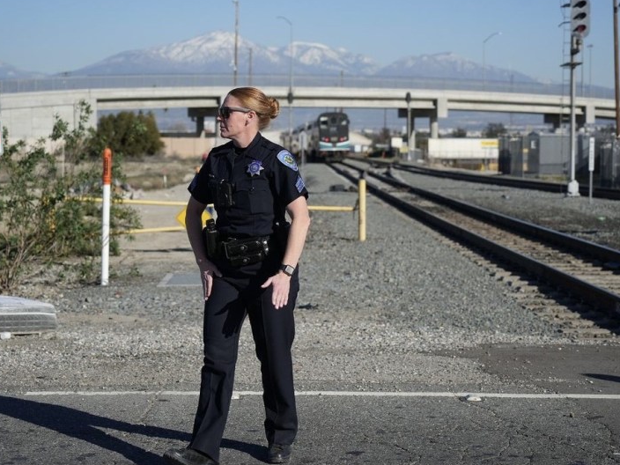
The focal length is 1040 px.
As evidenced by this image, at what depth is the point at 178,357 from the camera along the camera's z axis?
891 cm

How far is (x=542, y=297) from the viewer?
13204 millimetres

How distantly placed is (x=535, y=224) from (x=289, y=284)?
20.7 metres

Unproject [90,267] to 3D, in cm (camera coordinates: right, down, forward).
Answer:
(-306, 48, 1449)

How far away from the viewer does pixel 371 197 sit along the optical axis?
124ft

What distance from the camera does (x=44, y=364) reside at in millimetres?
8525

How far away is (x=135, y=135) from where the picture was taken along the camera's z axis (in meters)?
14.1

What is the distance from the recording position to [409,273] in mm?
15740

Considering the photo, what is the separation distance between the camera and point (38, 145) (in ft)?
46.9

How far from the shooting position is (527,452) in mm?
5788

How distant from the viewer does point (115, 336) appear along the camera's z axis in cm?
993

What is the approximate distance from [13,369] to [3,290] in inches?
199

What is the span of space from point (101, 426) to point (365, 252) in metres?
12.9

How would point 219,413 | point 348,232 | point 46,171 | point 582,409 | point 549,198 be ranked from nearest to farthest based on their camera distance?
point 219,413, point 582,409, point 46,171, point 348,232, point 549,198

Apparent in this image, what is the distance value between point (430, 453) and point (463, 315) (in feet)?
19.7

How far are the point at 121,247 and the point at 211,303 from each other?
15.7 m

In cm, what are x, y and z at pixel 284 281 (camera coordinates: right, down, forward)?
(-13, 25, 533)

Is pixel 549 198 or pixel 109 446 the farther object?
pixel 549 198

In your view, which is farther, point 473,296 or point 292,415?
point 473,296

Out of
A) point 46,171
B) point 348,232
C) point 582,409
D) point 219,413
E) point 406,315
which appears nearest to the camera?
point 219,413

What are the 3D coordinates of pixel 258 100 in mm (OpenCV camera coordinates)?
(-270, -689, 5434)

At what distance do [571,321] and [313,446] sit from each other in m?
6.03
